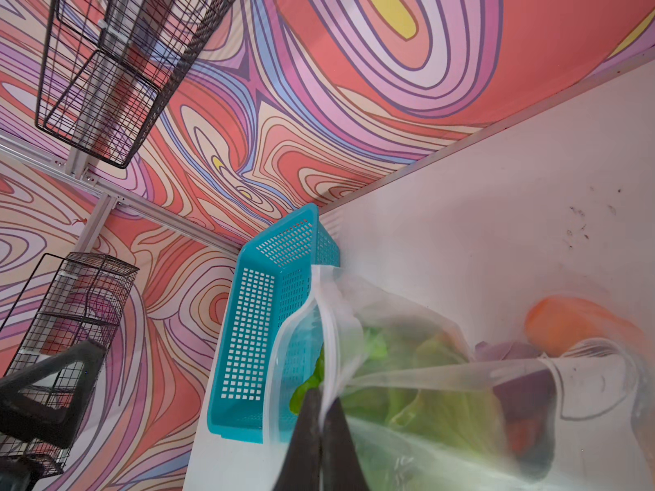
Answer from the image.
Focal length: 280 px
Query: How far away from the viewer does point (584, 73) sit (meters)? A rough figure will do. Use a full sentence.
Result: From the viewpoint of this photo, point (584, 73) is 0.38 meters away.
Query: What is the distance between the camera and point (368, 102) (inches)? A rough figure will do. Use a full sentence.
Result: Relative to the camera, point (368, 102) sits at a depth of 18 inches.
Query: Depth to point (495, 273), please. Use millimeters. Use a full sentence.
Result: From the lens, point (495, 273) is about 353 millimeters away.
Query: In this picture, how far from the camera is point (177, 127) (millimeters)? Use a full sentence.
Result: Point (177, 127) lies at roughly 547 millimeters from the camera.
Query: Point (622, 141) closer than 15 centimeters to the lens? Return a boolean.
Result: False
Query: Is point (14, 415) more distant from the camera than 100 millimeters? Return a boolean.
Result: True
